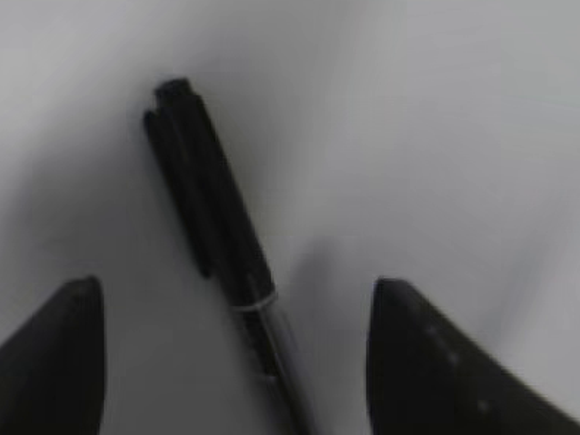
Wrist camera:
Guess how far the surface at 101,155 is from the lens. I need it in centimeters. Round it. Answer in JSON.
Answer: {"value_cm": 15}
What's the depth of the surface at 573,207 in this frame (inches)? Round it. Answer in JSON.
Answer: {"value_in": 7}
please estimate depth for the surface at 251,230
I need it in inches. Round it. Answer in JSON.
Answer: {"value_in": 6}
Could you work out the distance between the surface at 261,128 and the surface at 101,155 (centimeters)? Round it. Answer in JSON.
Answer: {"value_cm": 3}
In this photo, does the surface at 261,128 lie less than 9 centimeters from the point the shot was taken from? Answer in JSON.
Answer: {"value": false}
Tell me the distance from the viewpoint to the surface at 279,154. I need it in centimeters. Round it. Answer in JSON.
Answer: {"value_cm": 16}
